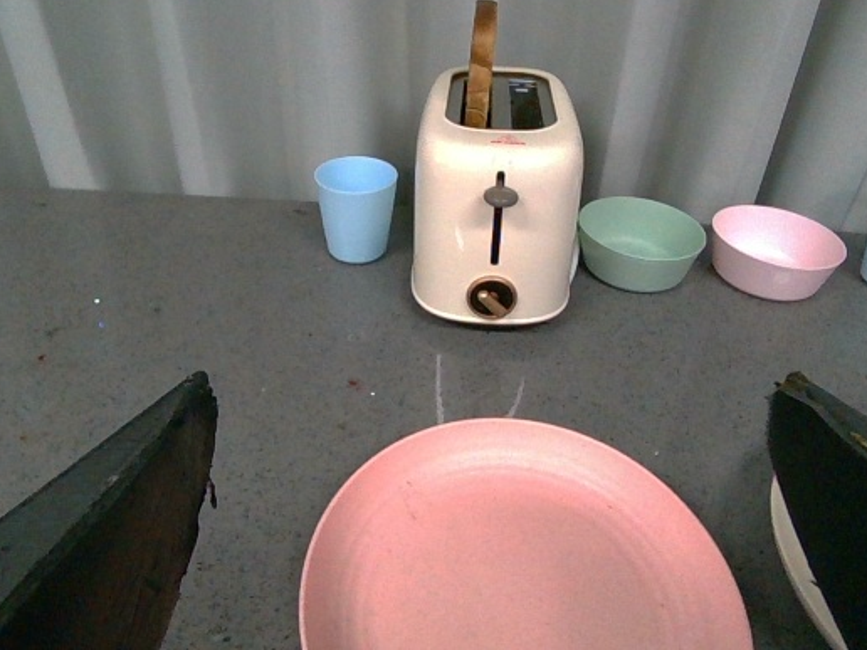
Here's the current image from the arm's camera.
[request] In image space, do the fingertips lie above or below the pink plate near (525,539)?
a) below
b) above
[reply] b)
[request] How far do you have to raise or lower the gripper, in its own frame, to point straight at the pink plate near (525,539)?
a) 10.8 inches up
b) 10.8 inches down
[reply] b)
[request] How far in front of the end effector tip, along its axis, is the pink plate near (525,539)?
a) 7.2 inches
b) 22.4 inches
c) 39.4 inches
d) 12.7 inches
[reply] a)
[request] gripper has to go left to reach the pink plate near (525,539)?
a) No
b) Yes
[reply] a)
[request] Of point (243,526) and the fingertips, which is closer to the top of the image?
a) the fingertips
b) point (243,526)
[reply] a)
